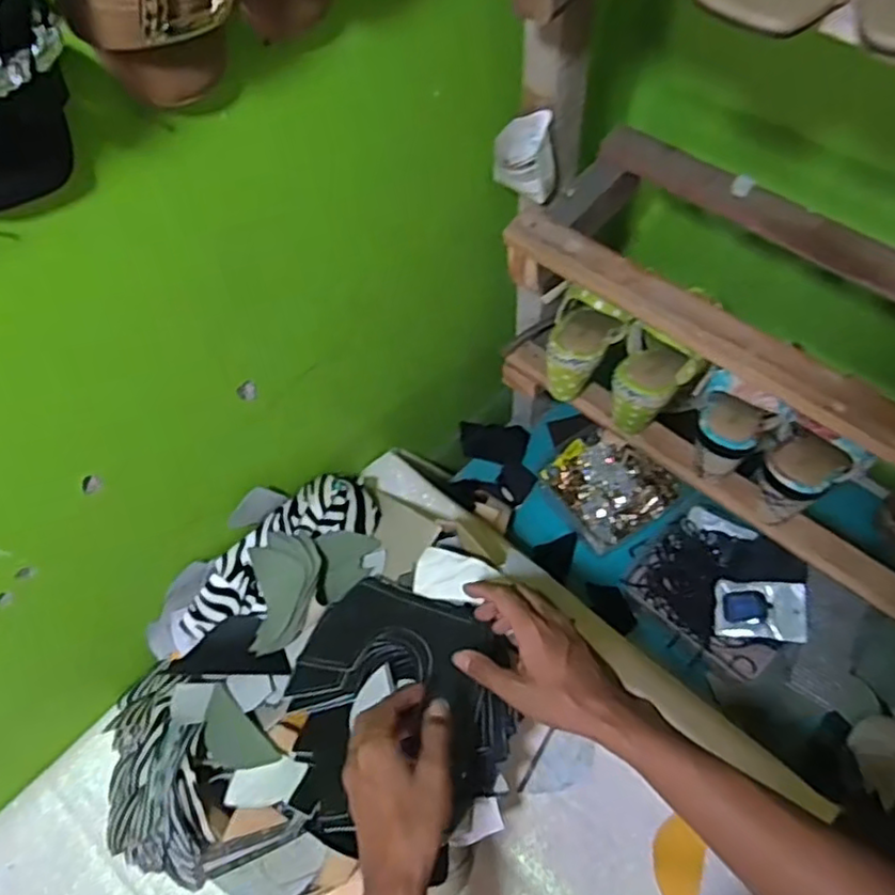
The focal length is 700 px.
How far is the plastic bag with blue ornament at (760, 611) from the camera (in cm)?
85.0
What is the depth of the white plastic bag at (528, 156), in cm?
66.8
